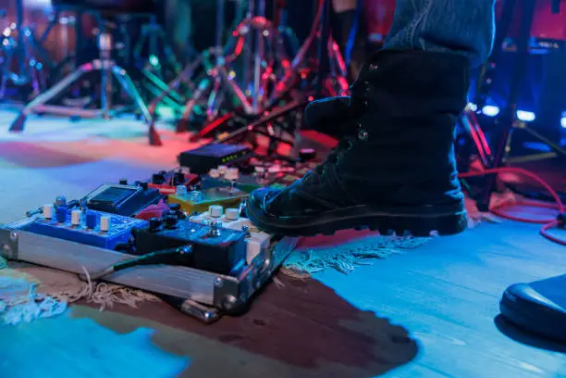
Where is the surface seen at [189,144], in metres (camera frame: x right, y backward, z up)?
(-0.47, -2.60, 0.23)

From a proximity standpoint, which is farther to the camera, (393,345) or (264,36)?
(264,36)

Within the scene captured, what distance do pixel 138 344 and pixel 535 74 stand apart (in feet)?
6.67

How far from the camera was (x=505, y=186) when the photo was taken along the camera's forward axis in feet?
6.15

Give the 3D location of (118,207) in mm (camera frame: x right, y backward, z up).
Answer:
(-330, -1036, -38)

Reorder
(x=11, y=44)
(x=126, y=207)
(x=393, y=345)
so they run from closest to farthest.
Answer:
(x=393, y=345), (x=126, y=207), (x=11, y=44)

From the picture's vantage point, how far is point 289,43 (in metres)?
3.53

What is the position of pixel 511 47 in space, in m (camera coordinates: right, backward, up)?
(0.83, -1.86, 0.51)

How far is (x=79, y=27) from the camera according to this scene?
4.29m

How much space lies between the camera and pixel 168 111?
4309mm

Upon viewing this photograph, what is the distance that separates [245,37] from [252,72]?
1.06 ft

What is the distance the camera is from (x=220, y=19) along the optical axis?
336 centimetres

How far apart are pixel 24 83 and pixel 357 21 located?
310 cm

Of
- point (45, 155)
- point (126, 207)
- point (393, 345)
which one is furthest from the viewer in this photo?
point (45, 155)

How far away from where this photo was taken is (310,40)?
2.69 m

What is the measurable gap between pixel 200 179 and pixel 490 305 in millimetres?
761

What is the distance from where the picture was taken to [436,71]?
0.79m

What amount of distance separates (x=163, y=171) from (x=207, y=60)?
2.44 metres

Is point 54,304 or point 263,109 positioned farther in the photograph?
point 263,109

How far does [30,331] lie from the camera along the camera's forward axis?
72 centimetres

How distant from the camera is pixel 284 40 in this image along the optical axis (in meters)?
3.50

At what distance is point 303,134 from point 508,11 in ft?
3.14

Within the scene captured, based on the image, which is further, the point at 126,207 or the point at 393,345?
the point at 126,207
